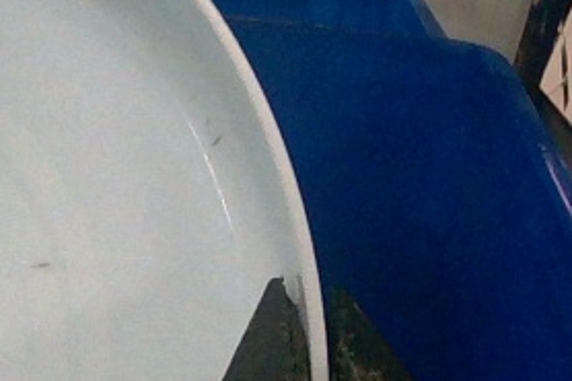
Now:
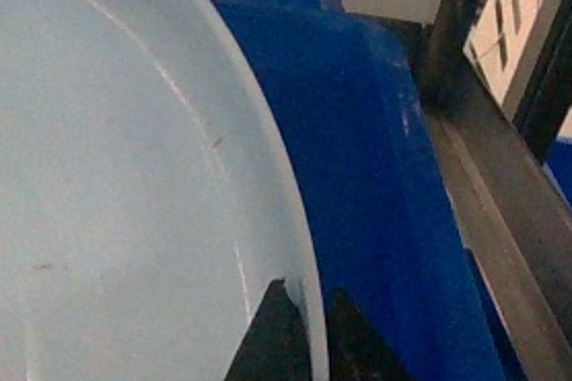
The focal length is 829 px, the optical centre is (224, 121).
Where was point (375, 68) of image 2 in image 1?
[492, 77]
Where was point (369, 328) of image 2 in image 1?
on the gripper
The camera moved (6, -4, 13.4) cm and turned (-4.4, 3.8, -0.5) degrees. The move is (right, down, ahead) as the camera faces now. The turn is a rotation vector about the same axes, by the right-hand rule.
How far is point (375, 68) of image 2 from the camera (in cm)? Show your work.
Same point in image 1: (492, 77)
Lens distortion: small
Corrected for the turn = (492, 77) rotated by (4.4, -3.8, 0.5) degrees = (435, 16)
Disparity in x = 435 - 375 = 60 px
Pixels from centre = 435 - 224 = 211 px
Depth = (focal length * move right - pixels from centre * move ahead) / disparity = (829 * 6 - 211 * 13.4) / 60 = (4974 - 2827.4) / 60 = 2146.6 / 60 = 35.8 cm
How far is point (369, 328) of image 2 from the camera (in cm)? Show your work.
Same point in image 1: it moves with the camera, so can't triangulate
Depth ~ 8.6 cm
